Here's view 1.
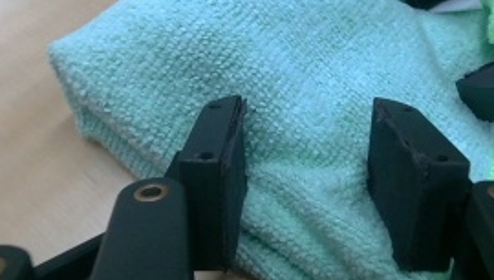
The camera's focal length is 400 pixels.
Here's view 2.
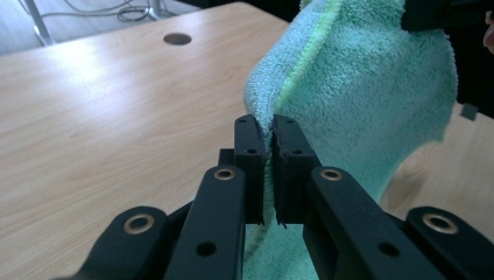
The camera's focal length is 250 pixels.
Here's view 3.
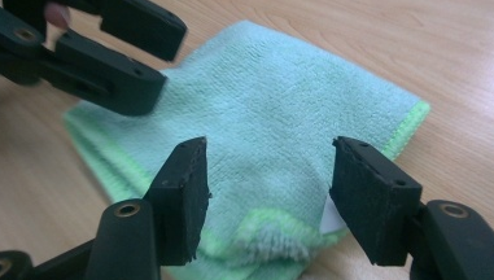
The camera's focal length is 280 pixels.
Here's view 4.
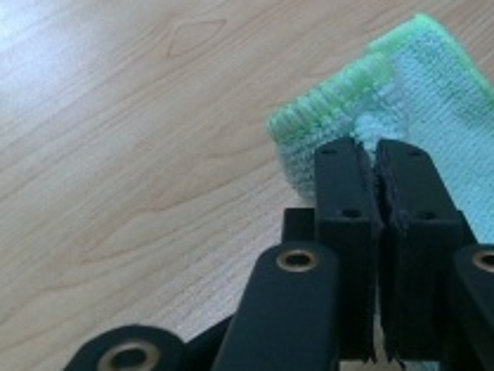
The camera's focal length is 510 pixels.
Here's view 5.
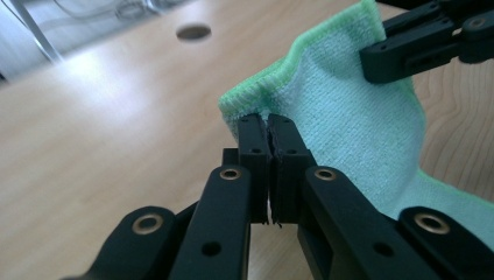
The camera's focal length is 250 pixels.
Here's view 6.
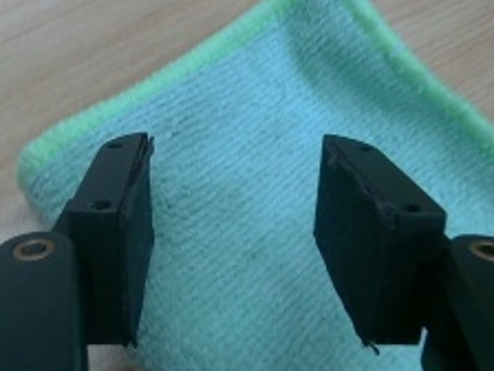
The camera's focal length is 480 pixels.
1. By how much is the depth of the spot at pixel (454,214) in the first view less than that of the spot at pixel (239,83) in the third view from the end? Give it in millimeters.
136 mm
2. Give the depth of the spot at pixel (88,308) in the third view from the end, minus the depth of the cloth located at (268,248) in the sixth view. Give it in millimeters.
34 mm
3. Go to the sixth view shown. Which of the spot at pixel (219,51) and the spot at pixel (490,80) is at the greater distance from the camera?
the spot at pixel (490,80)
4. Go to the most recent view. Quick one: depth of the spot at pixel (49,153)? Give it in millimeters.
approx. 110 mm
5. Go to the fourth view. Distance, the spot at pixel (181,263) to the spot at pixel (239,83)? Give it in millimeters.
approx. 79 mm
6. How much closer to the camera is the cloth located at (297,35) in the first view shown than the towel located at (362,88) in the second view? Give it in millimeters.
42 mm
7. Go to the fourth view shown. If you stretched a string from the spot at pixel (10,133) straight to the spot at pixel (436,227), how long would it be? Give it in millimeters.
approx. 174 mm
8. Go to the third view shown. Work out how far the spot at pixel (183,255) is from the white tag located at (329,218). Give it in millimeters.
approx. 48 mm
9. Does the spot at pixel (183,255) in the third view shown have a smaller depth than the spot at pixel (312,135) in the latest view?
yes
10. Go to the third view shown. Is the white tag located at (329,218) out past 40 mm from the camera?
yes
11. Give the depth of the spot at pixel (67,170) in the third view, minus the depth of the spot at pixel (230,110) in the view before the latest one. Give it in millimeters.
43 mm
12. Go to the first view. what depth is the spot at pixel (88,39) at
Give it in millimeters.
approx. 99 mm
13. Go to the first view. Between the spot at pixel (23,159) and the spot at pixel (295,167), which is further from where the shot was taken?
the spot at pixel (23,159)
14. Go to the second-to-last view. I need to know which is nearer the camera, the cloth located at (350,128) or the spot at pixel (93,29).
the cloth located at (350,128)
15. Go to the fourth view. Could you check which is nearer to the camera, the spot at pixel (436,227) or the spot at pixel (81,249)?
the spot at pixel (436,227)
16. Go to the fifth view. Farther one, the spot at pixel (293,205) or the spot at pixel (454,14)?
the spot at pixel (454,14)
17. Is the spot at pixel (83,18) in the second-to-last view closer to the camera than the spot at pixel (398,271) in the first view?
no
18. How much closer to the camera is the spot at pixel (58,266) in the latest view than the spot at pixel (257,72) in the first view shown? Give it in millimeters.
31 mm
